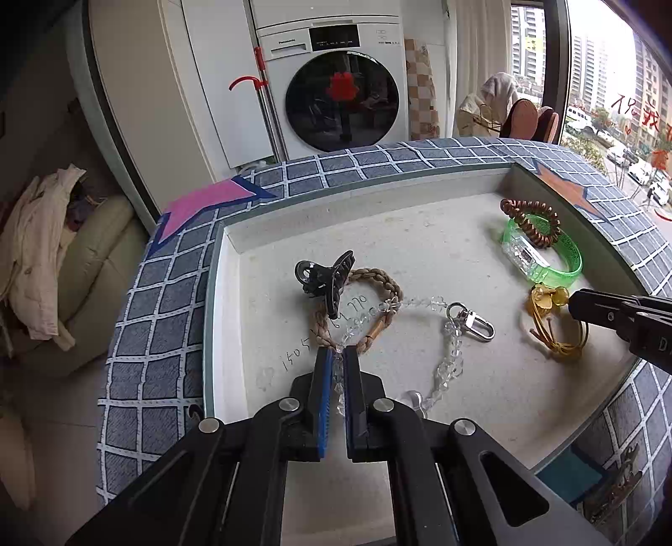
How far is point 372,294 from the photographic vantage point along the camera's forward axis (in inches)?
6.15

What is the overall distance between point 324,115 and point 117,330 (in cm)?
106.9

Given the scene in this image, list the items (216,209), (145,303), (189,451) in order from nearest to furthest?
(189,451), (145,303), (216,209)

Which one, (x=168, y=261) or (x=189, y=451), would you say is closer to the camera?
(x=189, y=451)

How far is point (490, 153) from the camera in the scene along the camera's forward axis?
0.29 m

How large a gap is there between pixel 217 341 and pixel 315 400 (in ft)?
0.24

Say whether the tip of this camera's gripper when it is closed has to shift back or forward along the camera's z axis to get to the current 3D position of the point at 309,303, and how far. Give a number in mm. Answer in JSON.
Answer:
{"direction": "forward", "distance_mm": 31}

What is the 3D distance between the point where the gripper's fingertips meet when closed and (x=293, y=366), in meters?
0.03

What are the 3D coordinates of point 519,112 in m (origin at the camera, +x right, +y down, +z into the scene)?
(0.556, -0.538, 0.511)

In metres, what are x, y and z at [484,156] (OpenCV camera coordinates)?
(0.201, -0.181, 0.284)

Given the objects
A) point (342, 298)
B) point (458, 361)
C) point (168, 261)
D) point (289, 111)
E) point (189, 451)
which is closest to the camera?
point (189, 451)

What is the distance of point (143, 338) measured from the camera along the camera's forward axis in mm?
165

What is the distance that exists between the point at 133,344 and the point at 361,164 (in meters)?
0.30

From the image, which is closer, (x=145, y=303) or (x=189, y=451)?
(x=189, y=451)

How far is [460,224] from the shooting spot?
191mm

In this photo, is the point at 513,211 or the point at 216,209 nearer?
the point at 513,211

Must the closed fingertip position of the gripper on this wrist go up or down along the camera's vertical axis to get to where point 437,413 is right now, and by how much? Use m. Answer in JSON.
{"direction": "down", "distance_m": 0.026}

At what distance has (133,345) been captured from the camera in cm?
16.1

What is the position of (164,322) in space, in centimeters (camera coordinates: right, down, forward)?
(-14.1, 2.8, 17.4)

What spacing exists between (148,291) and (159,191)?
0.77m

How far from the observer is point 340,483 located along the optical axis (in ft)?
0.31

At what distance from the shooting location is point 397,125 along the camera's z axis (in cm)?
101.5

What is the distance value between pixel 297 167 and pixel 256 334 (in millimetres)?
227

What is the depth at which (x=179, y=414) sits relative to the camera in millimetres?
125

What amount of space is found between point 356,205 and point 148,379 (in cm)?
21.0

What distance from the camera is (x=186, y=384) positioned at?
138 mm

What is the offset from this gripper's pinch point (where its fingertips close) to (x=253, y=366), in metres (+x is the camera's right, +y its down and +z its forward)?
(-0.049, 0.011, 0.008)
